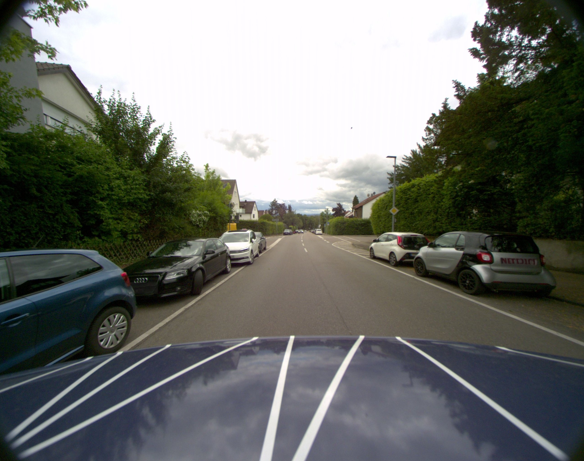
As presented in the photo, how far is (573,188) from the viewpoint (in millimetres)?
6179

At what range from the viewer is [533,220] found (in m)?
7.46

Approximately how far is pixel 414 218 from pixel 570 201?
7099 millimetres

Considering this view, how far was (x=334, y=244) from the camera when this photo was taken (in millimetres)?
23384

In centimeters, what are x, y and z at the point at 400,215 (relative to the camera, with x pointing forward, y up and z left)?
(1589, 118, -836)

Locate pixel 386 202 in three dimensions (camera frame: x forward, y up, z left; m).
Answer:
(17.70, 2.39, -8.15)

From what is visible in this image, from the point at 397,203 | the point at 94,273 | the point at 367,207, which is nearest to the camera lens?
the point at 94,273

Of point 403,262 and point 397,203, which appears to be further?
point 397,203

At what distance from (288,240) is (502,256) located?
82.6ft

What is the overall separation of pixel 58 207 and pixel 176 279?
12.2 ft

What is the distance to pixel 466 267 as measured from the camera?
4.89 metres

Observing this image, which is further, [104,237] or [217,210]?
[217,210]

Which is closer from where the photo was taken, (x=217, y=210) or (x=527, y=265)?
(x=527, y=265)

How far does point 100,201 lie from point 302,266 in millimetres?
7556

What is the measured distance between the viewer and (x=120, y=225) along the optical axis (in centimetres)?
733

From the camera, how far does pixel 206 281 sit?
18.7 ft

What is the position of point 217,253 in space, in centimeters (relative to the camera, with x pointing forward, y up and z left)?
(683, -78, 248)

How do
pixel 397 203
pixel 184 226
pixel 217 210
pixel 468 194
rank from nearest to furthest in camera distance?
pixel 468 194 < pixel 184 226 < pixel 217 210 < pixel 397 203

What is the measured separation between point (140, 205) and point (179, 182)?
246 centimetres

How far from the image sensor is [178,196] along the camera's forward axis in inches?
390

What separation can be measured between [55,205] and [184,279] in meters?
3.85

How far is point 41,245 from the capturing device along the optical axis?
5026 millimetres

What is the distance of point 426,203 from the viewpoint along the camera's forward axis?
12.7 meters
